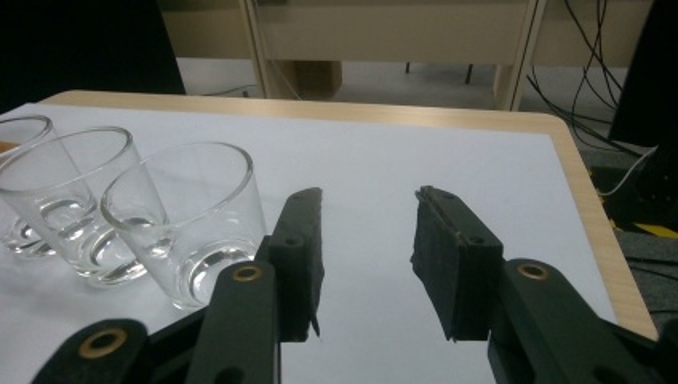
Who's closer to the camera, the point at (x=622, y=234) or the point at (x=346, y=42)?
the point at (x=622, y=234)
Please identify which of the point at (x=315, y=53) and the point at (x=437, y=159) is nearest the camera.
the point at (x=437, y=159)
Straight-line distance, the point at (x=303, y=151) to the point at (x=411, y=154)? (Unit: centimeters)
~10.8 cm
